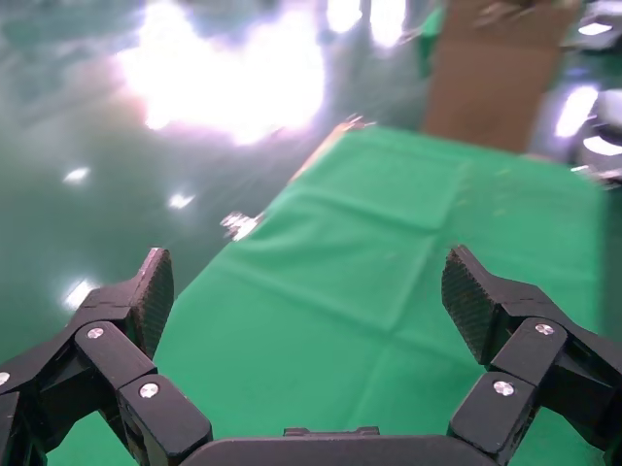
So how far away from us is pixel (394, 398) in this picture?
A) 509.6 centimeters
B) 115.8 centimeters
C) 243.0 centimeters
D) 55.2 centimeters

D)

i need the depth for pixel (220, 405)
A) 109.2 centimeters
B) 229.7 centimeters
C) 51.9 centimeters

C)

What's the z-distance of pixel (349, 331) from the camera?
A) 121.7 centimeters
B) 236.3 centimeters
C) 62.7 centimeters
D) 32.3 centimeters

C)

